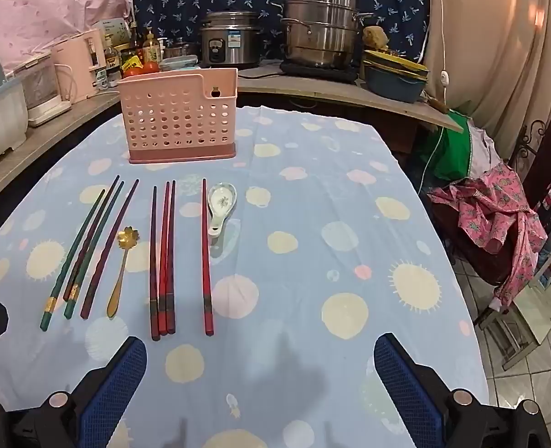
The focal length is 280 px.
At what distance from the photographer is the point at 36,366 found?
16.9 centimetres

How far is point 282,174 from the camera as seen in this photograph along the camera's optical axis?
42.2cm

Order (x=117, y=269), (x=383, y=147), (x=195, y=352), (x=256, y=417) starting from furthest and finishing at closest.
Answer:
(x=383, y=147)
(x=117, y=269)
(x=195, y=352)
(x=256, y=417)

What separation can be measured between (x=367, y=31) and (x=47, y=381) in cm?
129.0

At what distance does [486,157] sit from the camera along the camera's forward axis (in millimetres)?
860

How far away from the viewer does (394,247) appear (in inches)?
12.63

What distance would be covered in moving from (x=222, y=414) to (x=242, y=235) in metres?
0.193

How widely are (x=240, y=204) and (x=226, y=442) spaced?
0.897ft

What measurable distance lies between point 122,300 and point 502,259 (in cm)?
98.5

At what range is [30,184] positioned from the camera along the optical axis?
0.432 meters

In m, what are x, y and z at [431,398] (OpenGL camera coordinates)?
(0.048, -0.050, -0.063)

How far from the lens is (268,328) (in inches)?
9.19

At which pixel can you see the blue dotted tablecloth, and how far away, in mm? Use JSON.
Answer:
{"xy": [305, 301], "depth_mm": 257}

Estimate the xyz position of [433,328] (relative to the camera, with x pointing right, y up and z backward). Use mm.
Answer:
(162, -99, -238)

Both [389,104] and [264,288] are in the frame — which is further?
[389,104]

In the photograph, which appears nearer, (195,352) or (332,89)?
(195,352)

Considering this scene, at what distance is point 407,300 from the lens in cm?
26.2

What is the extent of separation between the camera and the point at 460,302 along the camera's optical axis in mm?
265
